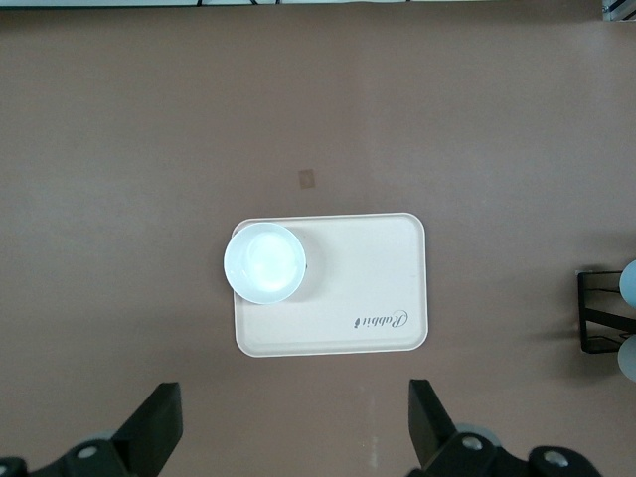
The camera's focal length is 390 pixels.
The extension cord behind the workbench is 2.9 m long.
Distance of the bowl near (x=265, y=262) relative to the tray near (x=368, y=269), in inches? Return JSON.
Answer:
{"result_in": 6.4}
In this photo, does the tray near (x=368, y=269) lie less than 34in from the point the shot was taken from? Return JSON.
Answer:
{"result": true}
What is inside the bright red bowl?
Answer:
The bowl is white rather than red, and it looks empty.
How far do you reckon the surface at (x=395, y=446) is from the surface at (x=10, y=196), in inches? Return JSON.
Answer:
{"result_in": 29.0}
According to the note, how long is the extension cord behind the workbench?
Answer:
The extension cord is 2.9 m long.
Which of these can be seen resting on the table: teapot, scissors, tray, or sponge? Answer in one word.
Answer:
Tray
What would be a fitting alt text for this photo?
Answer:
A round white bowl sits on a rectangular white tray on a brown surface, with black robot parts at the edges.
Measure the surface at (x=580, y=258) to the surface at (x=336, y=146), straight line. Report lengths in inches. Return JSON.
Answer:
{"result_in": 17.2}
